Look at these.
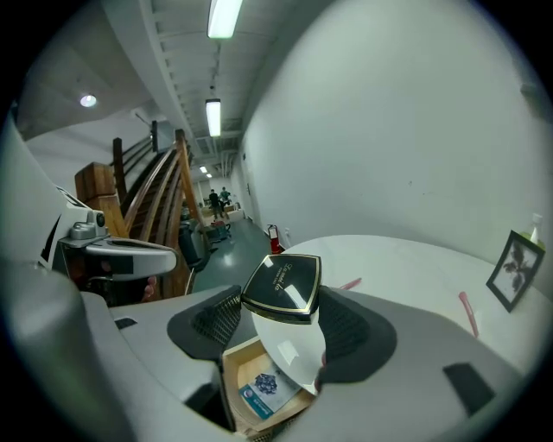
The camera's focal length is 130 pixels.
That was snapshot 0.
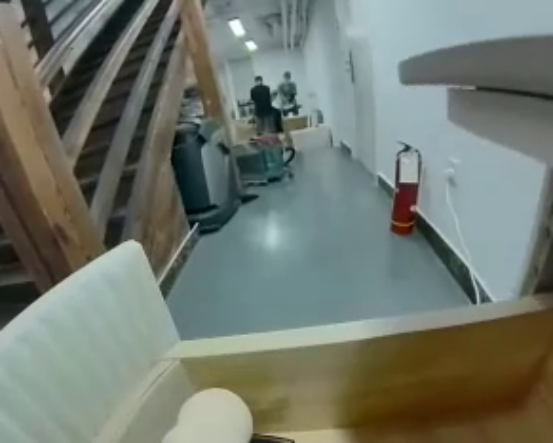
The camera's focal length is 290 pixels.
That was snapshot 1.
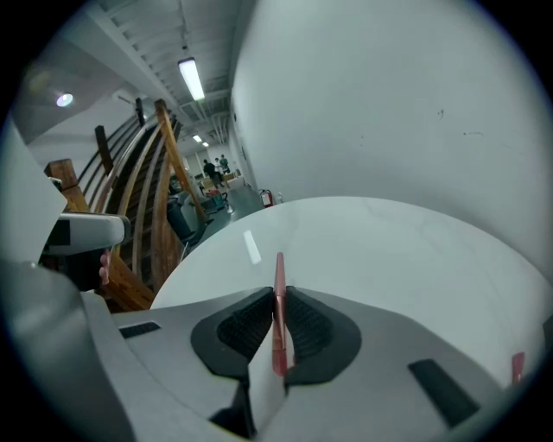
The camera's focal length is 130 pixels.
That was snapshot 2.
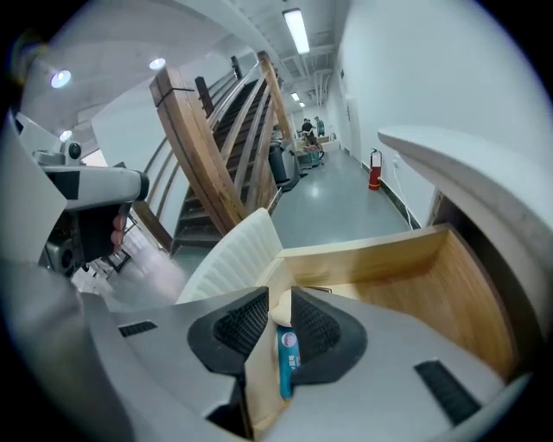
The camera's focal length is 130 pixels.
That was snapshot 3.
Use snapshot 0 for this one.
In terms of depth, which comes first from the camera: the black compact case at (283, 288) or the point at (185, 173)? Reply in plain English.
Of the point at (185, 173) and the black compact case at (283, 288), the one nearer the lens is the black compact case at (283, 288).
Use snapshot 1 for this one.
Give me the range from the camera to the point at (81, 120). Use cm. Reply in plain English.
From where the picture was taken, the point at (81, 120) is about 77 centimetres away.
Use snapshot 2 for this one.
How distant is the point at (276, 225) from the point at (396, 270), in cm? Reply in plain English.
The vector from the point at (396, 270) to the point at (276, 225) has a length of 23 centimetres.
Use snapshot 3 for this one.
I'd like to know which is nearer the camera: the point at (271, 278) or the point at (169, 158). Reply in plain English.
Depth-wise, of the point at (271, 278) and the point at (169, 158), the nearer is the point at (271, 278).
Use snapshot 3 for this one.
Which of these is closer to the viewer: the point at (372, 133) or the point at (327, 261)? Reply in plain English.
Comparing how far the point at (372, 133) and the point at (327, 261) are from the camera, the nearer is the point at (327, 261).
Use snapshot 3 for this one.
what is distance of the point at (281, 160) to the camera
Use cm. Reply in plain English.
The camera is separated from the point at (281, 160) by 176 centimetres.
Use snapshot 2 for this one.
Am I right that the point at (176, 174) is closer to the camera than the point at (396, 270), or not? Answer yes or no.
No.
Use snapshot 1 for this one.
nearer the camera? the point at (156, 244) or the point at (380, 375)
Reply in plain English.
Out of the point at (156, 244) and the point at (380, 375), closest to the camera is the point at (380, 375).
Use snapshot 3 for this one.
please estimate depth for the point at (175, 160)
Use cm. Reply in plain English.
The z-distance from the camera to the point at (175, 160) is 157 centimetres.
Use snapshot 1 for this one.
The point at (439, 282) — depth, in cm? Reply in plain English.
From the lens, the point at (439, 282) is about 128 centimetres away.
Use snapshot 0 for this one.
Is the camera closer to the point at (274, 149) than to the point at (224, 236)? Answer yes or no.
Yes.
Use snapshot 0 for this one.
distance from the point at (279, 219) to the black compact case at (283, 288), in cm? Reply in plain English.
The point at (279, 219) and the black compact case at (283, 288) sit about 177 centimetres from each other.
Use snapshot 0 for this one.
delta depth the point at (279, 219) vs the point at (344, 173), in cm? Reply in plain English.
Compared with the point at (344, 173), the point at (279, 219) is farther from the lens by 119 centimetres.
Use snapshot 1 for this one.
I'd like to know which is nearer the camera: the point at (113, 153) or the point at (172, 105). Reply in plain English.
Checking the point at (113, 153) against the point at (172, 105), the one with less depth is the point at (113, 153).
